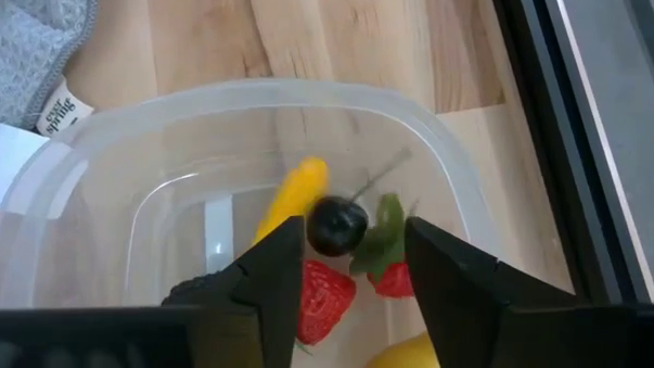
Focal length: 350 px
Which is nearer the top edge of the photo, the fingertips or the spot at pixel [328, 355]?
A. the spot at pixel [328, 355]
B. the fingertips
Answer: B.
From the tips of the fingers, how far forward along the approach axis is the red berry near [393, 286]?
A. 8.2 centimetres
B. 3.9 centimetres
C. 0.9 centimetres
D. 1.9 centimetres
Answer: D.
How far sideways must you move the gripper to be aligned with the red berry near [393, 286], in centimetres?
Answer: right 1.5 centimetres
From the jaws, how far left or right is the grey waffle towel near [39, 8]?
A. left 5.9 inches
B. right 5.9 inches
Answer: A.
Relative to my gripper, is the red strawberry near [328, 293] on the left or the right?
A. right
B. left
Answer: B.
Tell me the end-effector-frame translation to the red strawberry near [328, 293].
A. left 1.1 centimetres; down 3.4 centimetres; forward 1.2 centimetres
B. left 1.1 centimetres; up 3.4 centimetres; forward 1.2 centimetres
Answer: A.
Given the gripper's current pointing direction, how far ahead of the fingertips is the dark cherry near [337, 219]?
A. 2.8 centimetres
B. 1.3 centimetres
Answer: A.
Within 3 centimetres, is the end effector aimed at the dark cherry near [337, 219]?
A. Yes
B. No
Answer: A.
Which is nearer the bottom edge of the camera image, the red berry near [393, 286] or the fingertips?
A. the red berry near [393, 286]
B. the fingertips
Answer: A.
